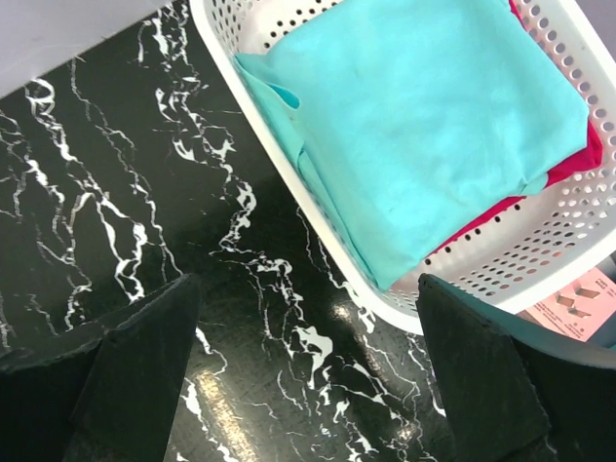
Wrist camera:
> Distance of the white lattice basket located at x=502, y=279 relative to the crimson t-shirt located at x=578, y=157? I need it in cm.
11.5 cm
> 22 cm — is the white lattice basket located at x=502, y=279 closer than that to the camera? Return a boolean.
False
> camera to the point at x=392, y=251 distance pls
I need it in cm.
31.6 cm
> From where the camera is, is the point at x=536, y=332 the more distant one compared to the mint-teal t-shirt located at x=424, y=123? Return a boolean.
False
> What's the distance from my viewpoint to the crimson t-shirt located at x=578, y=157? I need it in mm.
298 mm
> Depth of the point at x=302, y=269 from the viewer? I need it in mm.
353 mm
